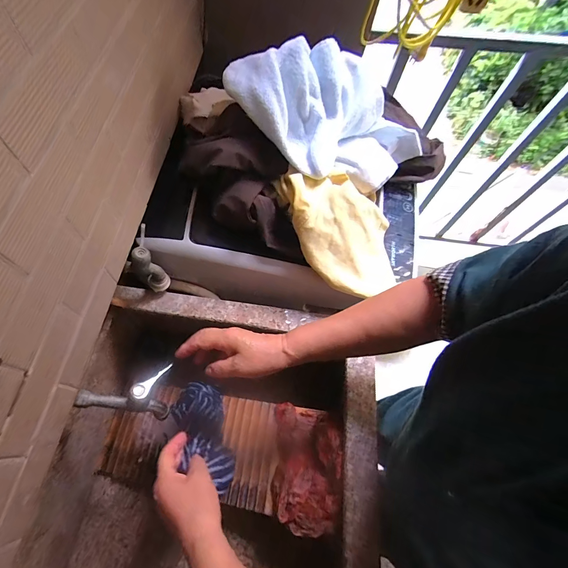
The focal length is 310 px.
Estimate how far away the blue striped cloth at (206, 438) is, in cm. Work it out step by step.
Edges: (204, 383), (219, 495)
Physical span ~ 19.9 cm
Span in the image = sqrt((219 - 204)**2 + (495 - 383)**2) = 113 px
Depth = focal length * physical span / span in the image = 310 * 19.9 / 113 = 54.6 cm
